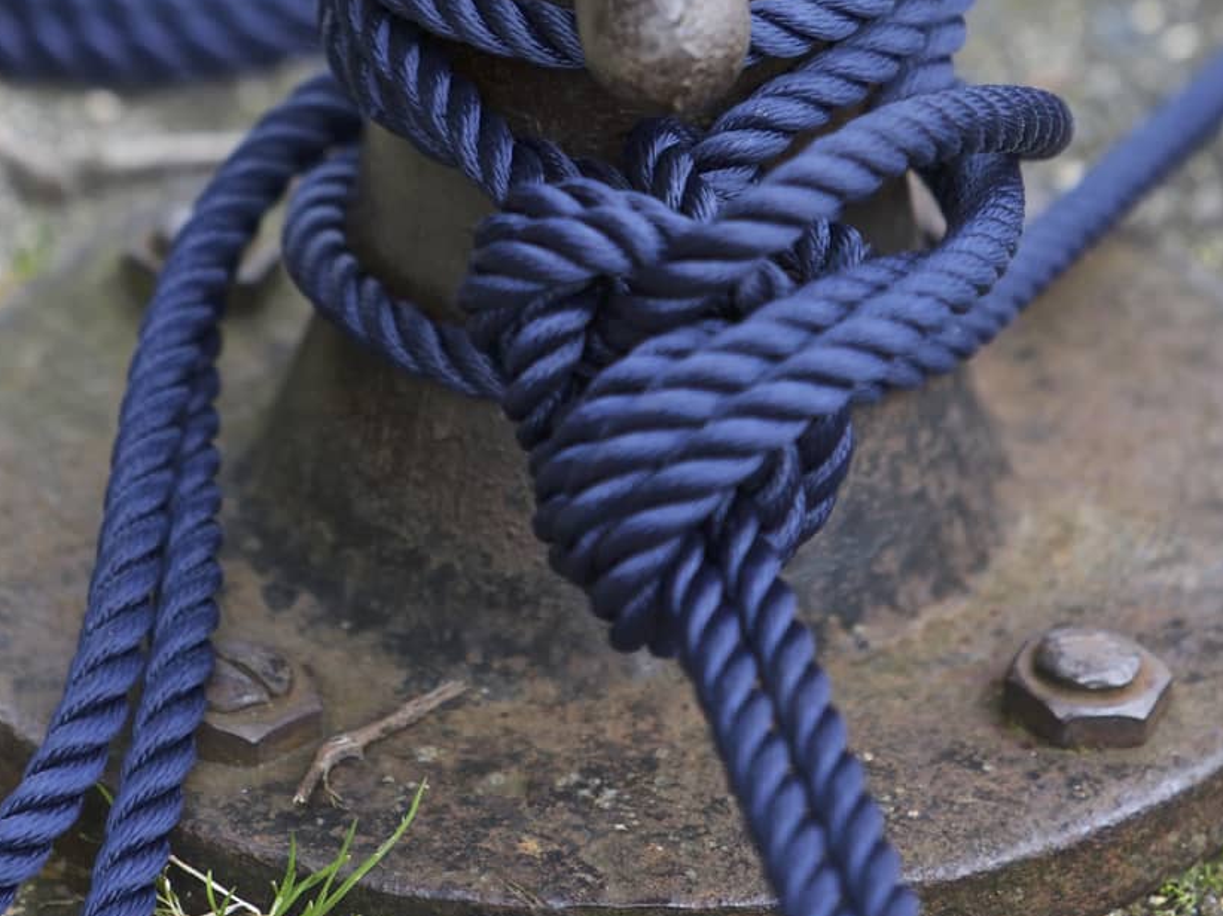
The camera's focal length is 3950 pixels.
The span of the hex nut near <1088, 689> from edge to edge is 3.6 cm.
